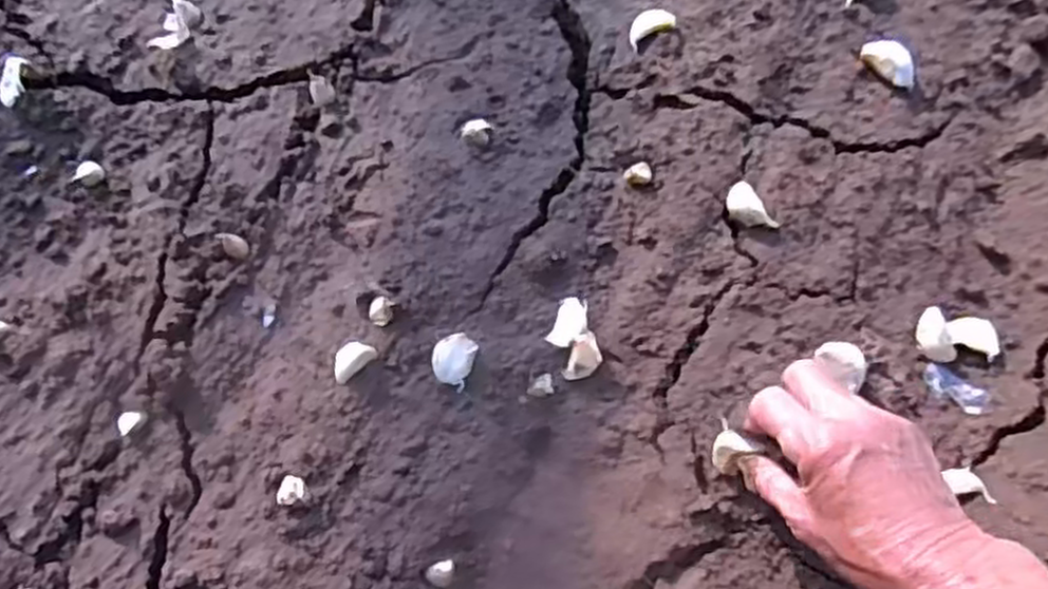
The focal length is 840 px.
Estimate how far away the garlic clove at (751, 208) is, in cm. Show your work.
Endpoints: (740, 180), (777, 230)
Actual size ≈ 3.9 cm
Apparent size = √((777 − 740)² + (230 − 180)²) = 62 px
Distance from the camera = focal length × actual size ÷ apparent size = 840 × 3.9 ÷ 62 = 52.8 cm
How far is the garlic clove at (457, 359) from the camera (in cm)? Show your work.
Endpoints: (464, 333), (441, 383)
Actual size ≈ 3.5 cm
Apparent size = √((464 − 441)² + (383 − 333)²) = 55 px
Distance from the camera = focal length × actual size ÷ apparent size = 840 × 3.5 ÷ 55 = 53.5 cm
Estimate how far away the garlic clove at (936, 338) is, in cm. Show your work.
Endpoints: (928, 306), (948, 364)
Actual size ≈ 3.7 cm
Apparent size = √((948 − 928)² + (364 − 306)²) = 61 px
Distance from the camera = focal length × actual size ÷ apparent size = 840 × 3.7 ÷ 61 = 51.0 cm
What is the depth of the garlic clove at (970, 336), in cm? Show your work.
Endpoints: (947, 323), (1000, 348)
Actual size ≈ 3.6 cm
Apparent size = √((1000 − 947)² + (348 − 323)²) = 59 px
Distance from the camera = focal length × actual size ÷ apparent size = 840 × 3.6 ÷ 59 = 51.3 cm
